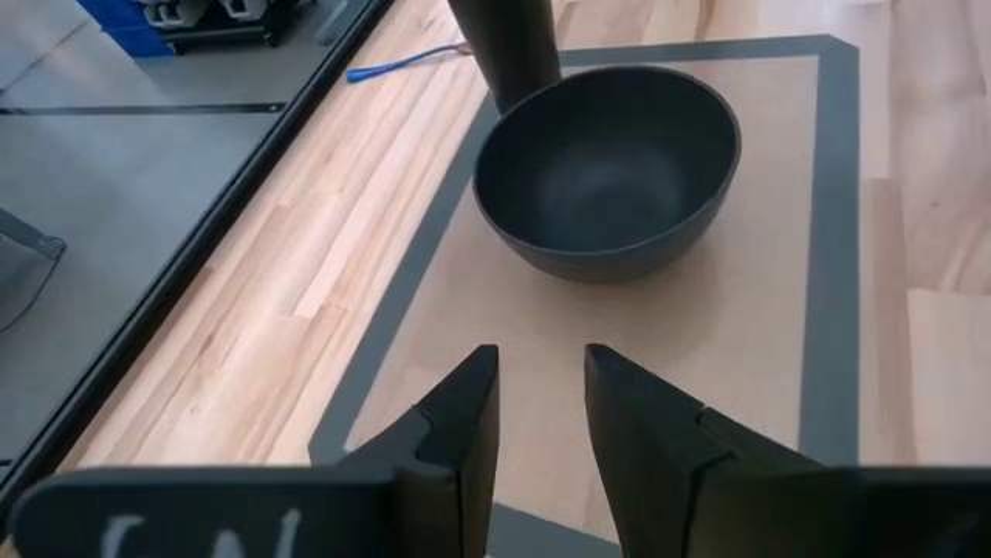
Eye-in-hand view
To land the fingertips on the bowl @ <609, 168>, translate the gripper 7 centimeters to the right, 1 centimeter up and 26 centimeters forward.
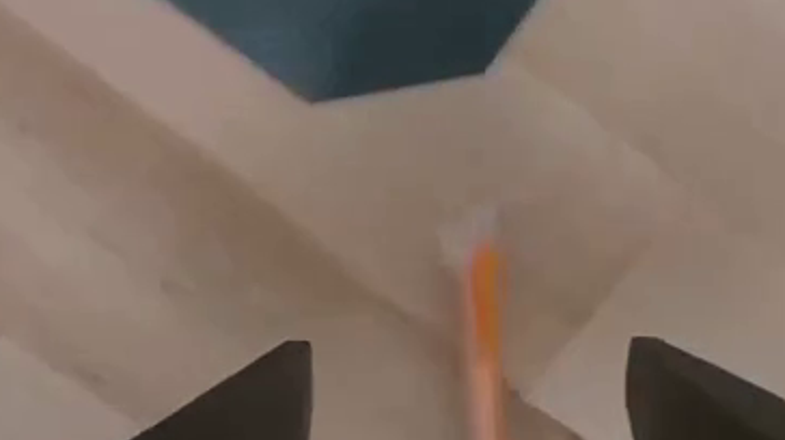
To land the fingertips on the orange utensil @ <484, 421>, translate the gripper 0 centimeters to the right, 2 centimeters down and 2 centimeters forward.
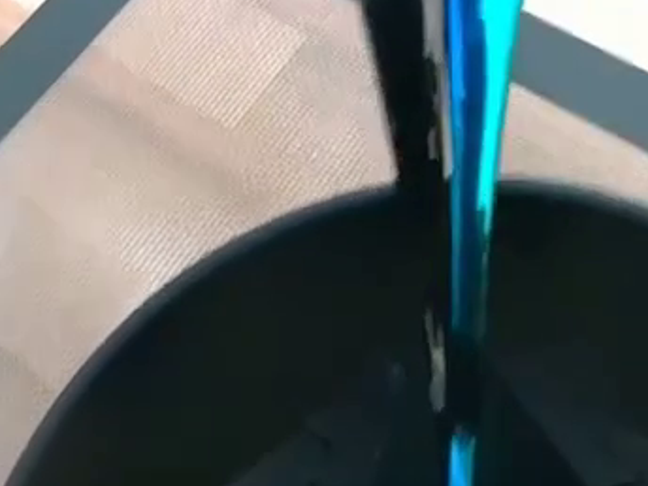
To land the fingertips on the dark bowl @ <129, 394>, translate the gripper 5 centimeters to the left, 0 centimeters down and 1 centimeter back.
